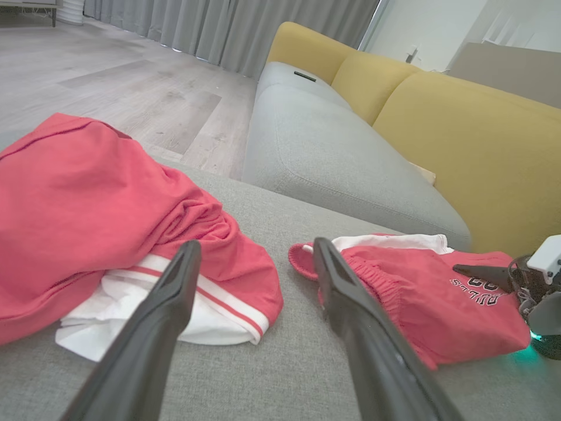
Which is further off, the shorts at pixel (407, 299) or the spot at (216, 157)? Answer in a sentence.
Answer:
Of the shorts at pixel (407, 299) and the spot at (216, 157), the more distant from the viewpoint is the spot at (216, 157).
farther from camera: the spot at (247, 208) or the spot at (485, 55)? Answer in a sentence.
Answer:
Depth comparison of the spot at (247, 208) and the spot at (485, 55): the farther is the spot at (485, 55).
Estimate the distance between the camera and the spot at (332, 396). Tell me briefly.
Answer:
The spot at (332, 396) sits 0.186 metres from the camera.
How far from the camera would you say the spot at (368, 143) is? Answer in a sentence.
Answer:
Measured from the camera, the spot at (368, 143) is 0.964 metres away.
